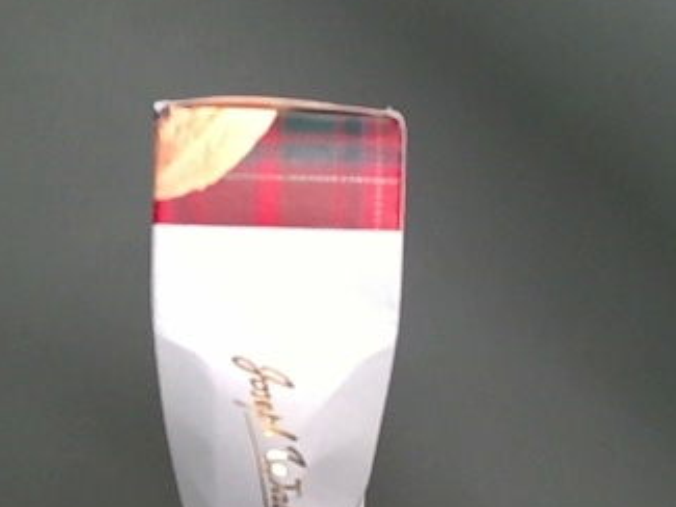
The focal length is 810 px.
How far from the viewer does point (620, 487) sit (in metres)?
0.417

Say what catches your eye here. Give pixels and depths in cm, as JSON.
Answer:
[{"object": "red cookie box", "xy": [277, 372], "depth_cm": 11.8}]

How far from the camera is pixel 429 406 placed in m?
0.403

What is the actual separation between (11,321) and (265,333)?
30.5cm

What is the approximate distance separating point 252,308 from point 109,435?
0.302 meters

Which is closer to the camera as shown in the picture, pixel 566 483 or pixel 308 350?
pixel 308 350

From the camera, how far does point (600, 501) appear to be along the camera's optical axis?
16.34 inches

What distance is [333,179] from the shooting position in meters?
0.122

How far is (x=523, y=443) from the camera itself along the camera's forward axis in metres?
0.410

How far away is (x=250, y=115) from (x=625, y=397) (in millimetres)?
353

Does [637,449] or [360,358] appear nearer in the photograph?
[360,358]

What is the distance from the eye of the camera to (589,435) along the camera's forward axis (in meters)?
0.416

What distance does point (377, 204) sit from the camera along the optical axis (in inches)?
4.82

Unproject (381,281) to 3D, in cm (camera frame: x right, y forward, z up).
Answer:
(0.7, 12.2, -0.4)

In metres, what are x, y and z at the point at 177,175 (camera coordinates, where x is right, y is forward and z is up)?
(-0.023, 0.121, 0.011)

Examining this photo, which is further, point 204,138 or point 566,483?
point 566,483

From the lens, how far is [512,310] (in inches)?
16.19
